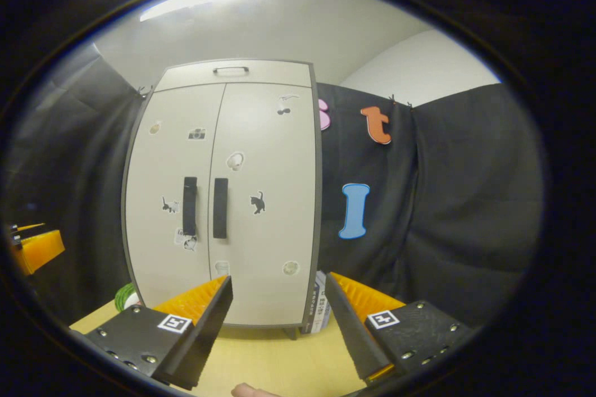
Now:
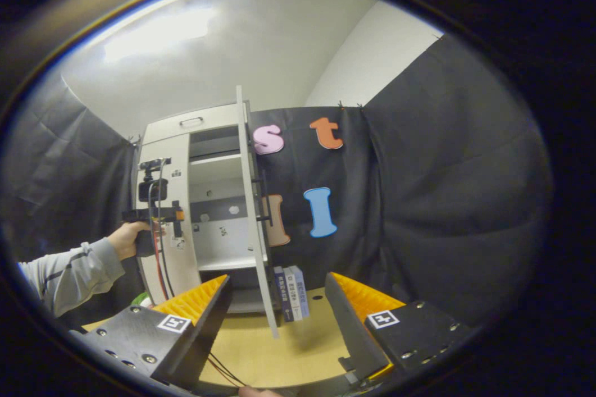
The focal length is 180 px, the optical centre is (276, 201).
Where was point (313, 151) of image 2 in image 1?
[359, 141]
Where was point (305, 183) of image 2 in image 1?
[345, 175]
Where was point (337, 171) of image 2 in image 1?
[380, 169]
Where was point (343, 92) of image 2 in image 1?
[390, 86]
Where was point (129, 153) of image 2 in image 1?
[135, 106]
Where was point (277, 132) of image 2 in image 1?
[324, 109]
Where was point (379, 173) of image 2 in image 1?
[417, 182]
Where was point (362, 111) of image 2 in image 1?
[411, 111]
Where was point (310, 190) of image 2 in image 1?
[350, 184]
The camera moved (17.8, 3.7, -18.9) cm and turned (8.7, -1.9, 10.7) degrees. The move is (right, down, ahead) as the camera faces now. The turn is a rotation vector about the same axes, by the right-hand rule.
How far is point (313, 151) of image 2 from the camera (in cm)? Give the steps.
In image 1: (359, 141)
Lens distortion: too large to triangulate
Depth by eye ≈ 105.4 cm
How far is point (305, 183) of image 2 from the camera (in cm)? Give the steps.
In image 1: (345, 175)
Lens distortion: too large to triangulate
Depth by eye ≈ 102.2 cm
